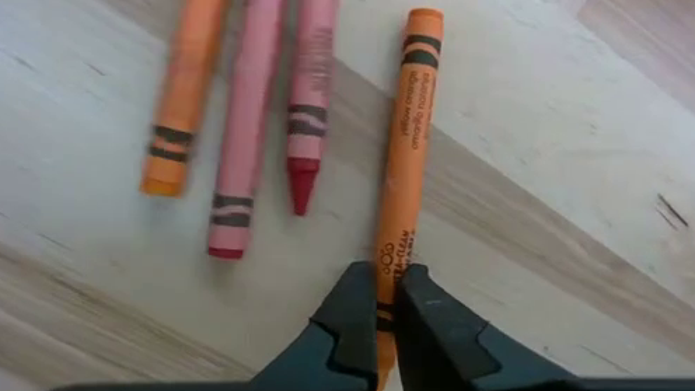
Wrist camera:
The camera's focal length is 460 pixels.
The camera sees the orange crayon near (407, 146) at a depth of 101 mm.
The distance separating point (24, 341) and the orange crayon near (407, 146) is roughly 93 mm.
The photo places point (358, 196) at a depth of 107 mm.
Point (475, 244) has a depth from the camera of 111 mm.
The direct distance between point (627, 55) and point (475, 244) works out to 62 mm.
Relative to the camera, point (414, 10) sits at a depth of 102 mm.
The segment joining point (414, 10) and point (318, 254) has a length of 59 mm.
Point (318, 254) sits 105 mm from the camera.
